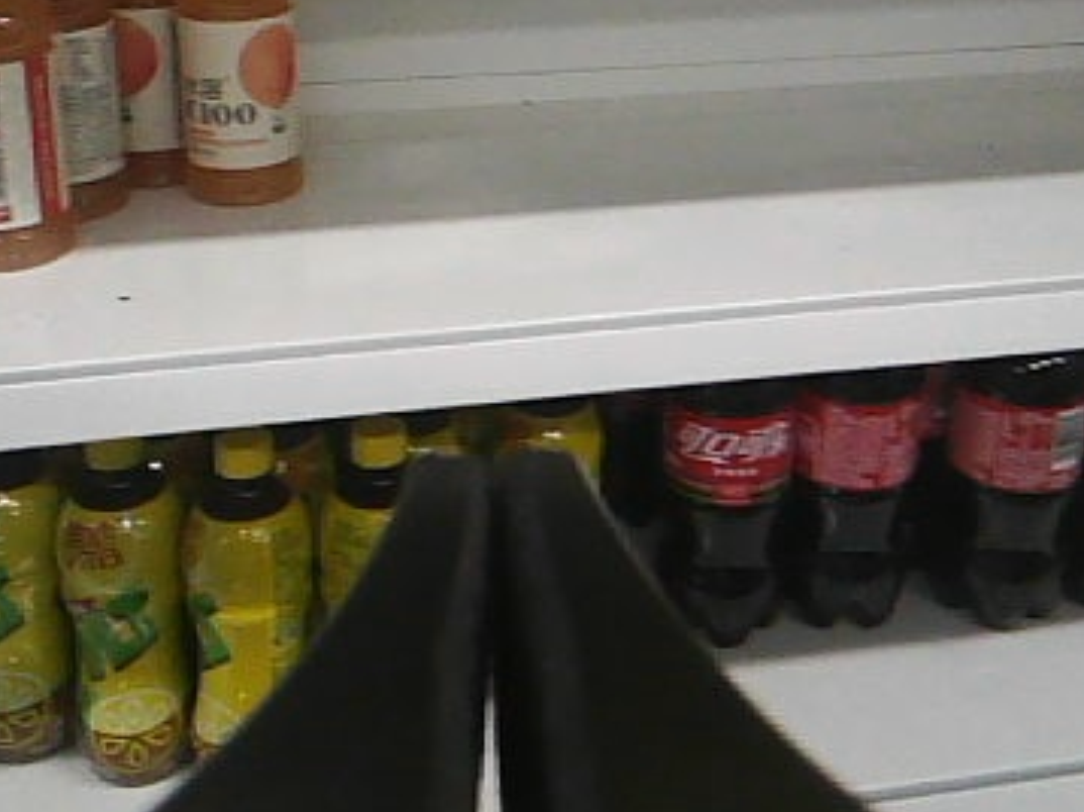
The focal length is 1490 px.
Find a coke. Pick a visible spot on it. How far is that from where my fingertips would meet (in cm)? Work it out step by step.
Where the fingertips would meet: at (485, 566), depth ≈ 12.0 cm
Coke: at (725, 431), depth ≈ 87.4 cm
Forward = object depth − fingertip depth = 87.4 − 12.0 = 75.4 cm
Right of the fingertips ≈ 14.0 cm
Down from the fingertips ≈ 11.0 cm
Distance = √(forward² + right² + down²) = √(75.4² + 14.0² + 11.0²) = 77.5 cm
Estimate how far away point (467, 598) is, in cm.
9.2
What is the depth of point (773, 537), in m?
0.93
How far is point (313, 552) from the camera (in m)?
0.79
